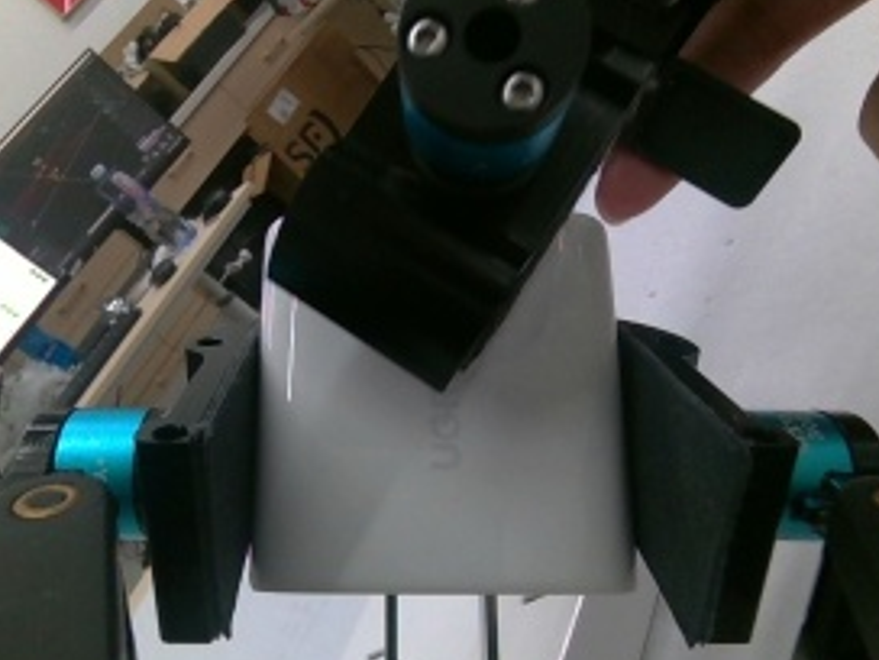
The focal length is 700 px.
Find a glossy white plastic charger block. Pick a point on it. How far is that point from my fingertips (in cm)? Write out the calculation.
Where the fingertips would meet: pixel (436, 407), depth ≈ 11.2 cm
Glossy white plastic charger block: pixel (434, 490), depth ≈ 7.8 cm
Forward = object depth - fingertip depth = 7.8 - 11.2 = -3.4 cm
Right of the fingertips ≈ -0.3 cm
Down from the fingertips ≈ 0.7 cm
Straight-line distance = √(forward² + right² + down²) = √((-3.4)² + (-0.3)² + 0.7²) = 3.5 cm
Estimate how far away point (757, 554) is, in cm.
6.4
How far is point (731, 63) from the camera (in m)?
0.122
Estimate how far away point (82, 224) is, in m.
1.761
